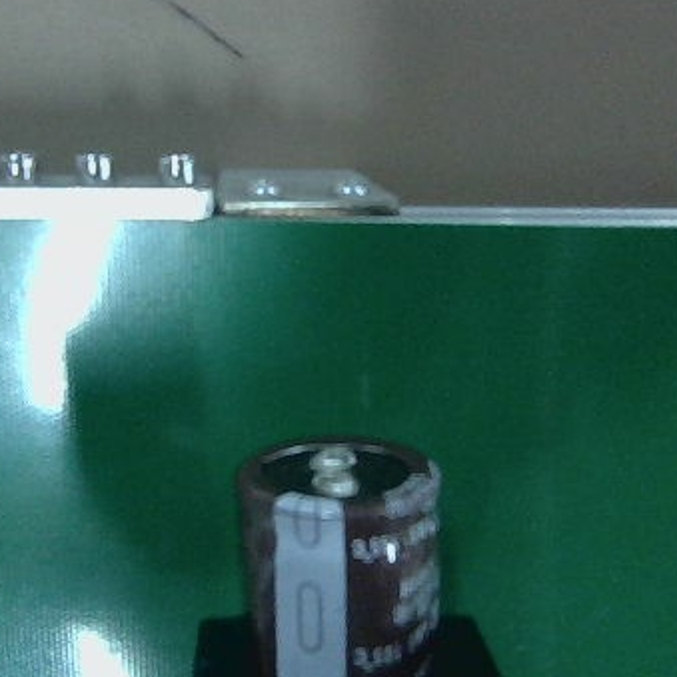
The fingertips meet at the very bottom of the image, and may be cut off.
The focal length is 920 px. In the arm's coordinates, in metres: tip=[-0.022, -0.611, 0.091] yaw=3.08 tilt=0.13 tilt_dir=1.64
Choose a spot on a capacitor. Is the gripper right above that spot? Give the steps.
Capacitor: at (340, 518)
Where the gripper would land: (334, 674)
Offset right in the picture ≈ -0.001 m
Offset up in the picture ≈ 0.039 m
Picture right, in the arm's axes = (cos(yaw), sin(yaw)) = (cos(3.08), sin(3.08)) = (-0.998, 0.062)
Picture up, in the arm's axes = (-sin(yaw), cos(yaw)) = (-0.062, -0.998)
Move = offset right · picture right + offset up · picture up = -0.001 · (-0.998, 0.062) + 0.039 · (-0.062, -0.998) = (-0.001, -0.039) m
Target = tip + move = (-0.022, -0.611) + (-0.001, -0.039) = (-0.023, -0.650) m
Distance to move = √((-0.001)² + (-0.039)²) = 0.039 m
Lined up (within 0.02 m)? 0.039 ≥ 0.02, so no
